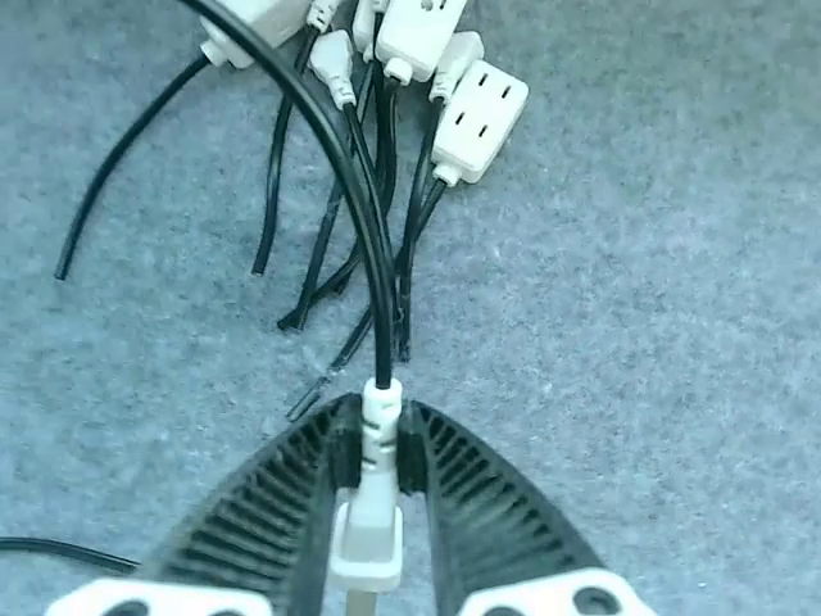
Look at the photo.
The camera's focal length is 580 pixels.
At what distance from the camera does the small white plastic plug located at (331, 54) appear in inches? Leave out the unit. 10.7
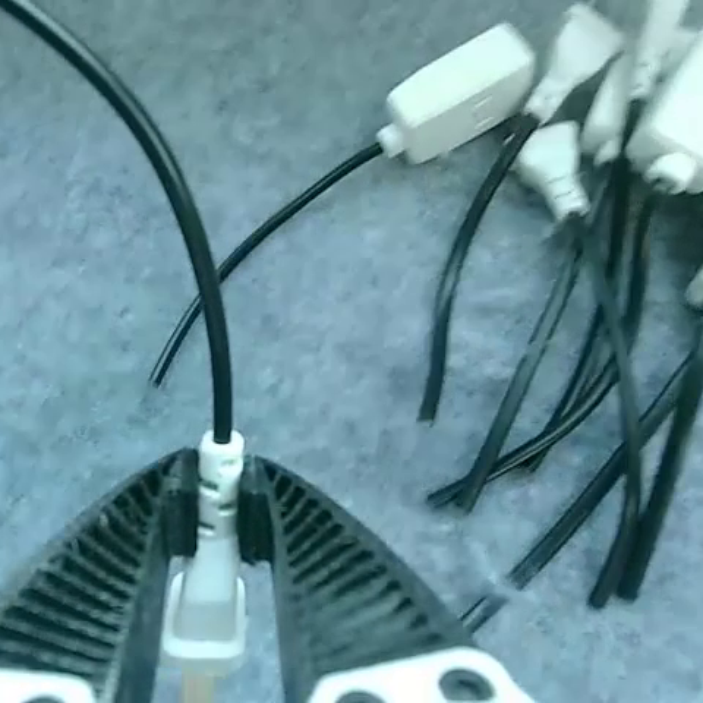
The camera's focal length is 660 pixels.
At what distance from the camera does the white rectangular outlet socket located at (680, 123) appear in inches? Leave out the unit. 7.7
